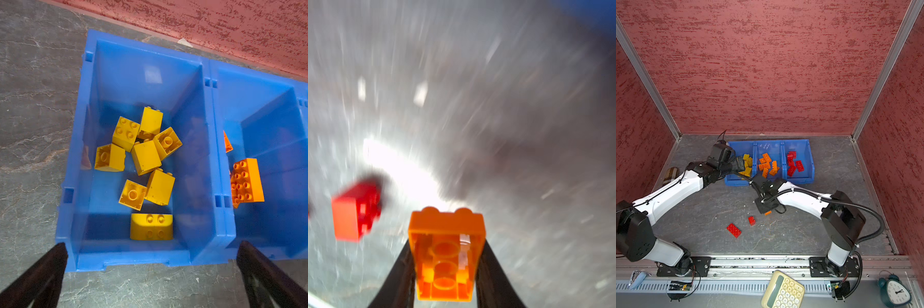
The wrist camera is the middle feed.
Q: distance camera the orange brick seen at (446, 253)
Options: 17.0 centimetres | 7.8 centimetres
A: 7.8 centimetres
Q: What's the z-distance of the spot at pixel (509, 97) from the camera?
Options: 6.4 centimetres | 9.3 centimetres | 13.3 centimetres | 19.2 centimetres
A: 13.3 centimetres
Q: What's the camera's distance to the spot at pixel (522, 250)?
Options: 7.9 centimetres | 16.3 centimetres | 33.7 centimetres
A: 16.3 centimetres
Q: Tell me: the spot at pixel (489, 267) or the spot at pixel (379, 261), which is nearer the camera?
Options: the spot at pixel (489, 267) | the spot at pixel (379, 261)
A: the spot at pixel (489, 267)
